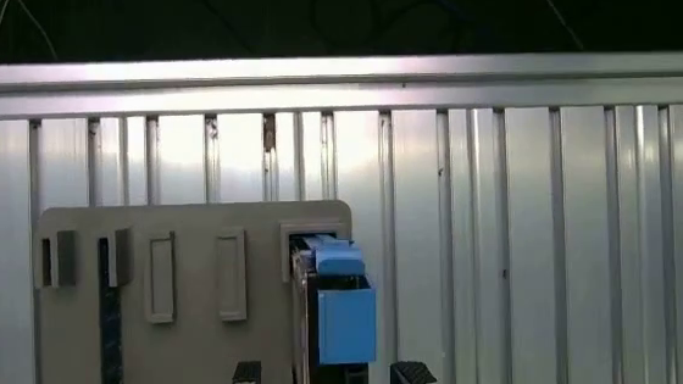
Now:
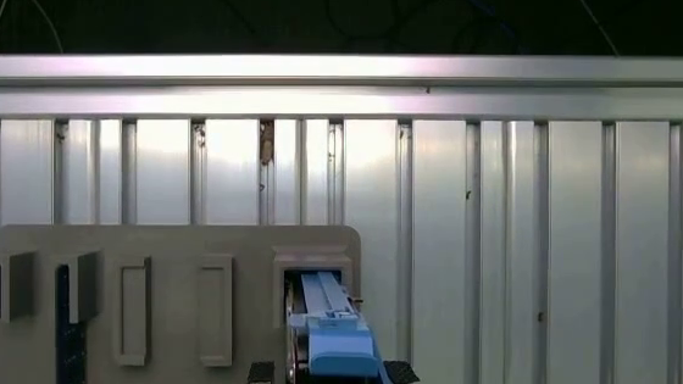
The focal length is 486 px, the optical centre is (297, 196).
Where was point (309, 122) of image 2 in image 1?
[304, 114]
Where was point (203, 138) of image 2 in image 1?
[214, 130]
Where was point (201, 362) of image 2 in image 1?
[220, 317]
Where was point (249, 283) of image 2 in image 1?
[258, 250]
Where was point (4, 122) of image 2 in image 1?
[44, 121]
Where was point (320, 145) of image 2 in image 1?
[314, 134]
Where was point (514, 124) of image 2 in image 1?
[476, 112]
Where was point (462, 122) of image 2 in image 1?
[433, 111]
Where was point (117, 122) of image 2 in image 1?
[141, 118]
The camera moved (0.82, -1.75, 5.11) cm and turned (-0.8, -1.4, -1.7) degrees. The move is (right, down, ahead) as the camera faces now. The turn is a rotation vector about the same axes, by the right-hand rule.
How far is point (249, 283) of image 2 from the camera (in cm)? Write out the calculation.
In image 1: (258, 250)
Lens distortion: small
With the camera's turn undone = (258, 250) rotated by (0.8, 1.4, 1.7) degrees = (268, 242)
Shift in y = 242 − 283 = -41 px
Pixels from centre = 242 − 196 = 46 px
Depth = (focal length × move down − pixels from centre × move ahead) ÷ shift = (486 × (-1.75) − 46 × 5.11) ÷ (-41) = (-850.5 − 235.06) ÷ (-41) = -1085.56 ÷ (-41) = 26.5 cm
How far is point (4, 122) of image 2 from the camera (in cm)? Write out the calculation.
In image 1: (44, 121)
Lens distortion: small
With the camera's turn undone = (44, 121) rotated by (0.8, 1.4, 1.7) degrees = (61, 108)
Shift in x = 61 − 4 = 57 px
Pixels from centre = 61 − 297 = -236 px
Depth = (focal length × move right − pixels from centre × move ahead) ÷ shift = (486 × 0.82 − (-236) × 5.11) ÷ 57 = (398.52 − (-1205.96)) ÷ 57 = 1604.48 ÷ 57 = 28.1 cm
